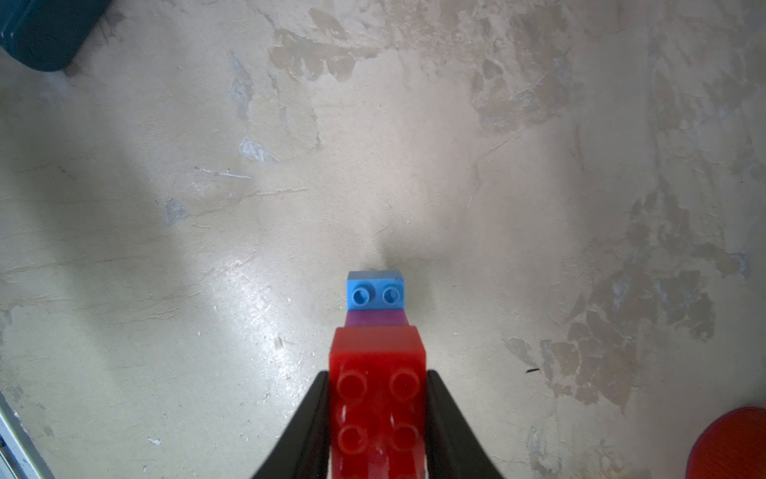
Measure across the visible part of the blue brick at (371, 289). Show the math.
True size ≈ 3.0 cm
Edge pixels: (346, 290), (404, 289)
Size in the image = sqrt((404 - 346)^2 + (290 - 289)^2) = 58 px
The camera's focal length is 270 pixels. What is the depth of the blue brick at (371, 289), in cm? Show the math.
Depth = focal length * true size / size in the image = 270 * 3.0 / 58 = 14.0 cm
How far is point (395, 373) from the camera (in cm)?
8.3
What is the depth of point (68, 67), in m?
0.181
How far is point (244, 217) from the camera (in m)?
0.197
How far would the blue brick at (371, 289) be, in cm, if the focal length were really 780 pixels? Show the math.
Depth = focal length * true size / size in the image = 780 * 3.0 / 58 = 40.3 cm
